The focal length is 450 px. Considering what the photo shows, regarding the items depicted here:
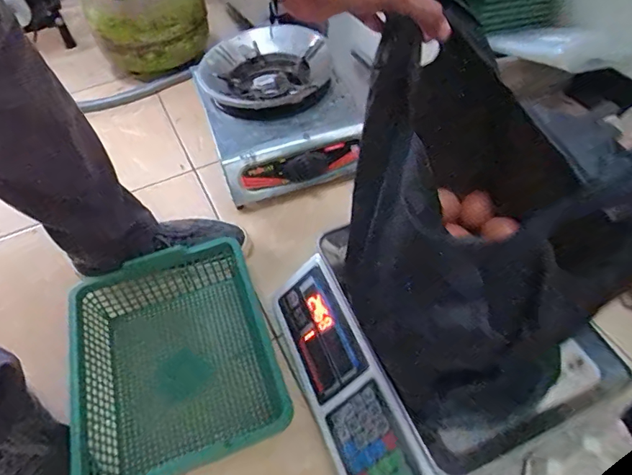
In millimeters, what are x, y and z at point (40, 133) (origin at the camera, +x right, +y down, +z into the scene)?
(-306, -116, 520)

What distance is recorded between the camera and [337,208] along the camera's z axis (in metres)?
0.85

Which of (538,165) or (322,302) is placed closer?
(538,165)

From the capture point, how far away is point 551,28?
80.9 centimetres

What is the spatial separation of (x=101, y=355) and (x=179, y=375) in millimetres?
109

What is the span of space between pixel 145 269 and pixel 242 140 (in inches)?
10.70

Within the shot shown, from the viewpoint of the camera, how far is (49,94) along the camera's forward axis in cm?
49.7

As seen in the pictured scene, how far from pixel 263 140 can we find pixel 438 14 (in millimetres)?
472

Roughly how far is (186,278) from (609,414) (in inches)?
22.36

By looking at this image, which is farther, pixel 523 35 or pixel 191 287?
pixel 523 35

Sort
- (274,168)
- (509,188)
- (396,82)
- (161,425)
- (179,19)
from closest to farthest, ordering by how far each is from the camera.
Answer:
(396,82), (509,188), (161,425), (274,168), (179,19)

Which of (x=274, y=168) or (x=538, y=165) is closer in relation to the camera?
(x=538, y=165)

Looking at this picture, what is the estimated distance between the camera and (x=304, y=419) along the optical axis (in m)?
0.57

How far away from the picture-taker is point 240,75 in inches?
35.15

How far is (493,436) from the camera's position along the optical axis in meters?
0.45

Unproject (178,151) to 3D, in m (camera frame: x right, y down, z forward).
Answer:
(-0.280, -0.176, 0.942)

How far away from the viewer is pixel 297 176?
782 mm

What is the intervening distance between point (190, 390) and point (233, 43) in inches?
25.85

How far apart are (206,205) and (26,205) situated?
1.087ft

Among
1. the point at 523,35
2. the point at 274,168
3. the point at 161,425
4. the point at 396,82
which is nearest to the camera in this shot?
the point at 396,82

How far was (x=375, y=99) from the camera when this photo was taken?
0.40 m

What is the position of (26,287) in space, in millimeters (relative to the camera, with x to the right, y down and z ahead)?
(-516, 90, 840)

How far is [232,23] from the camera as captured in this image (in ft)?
4.11
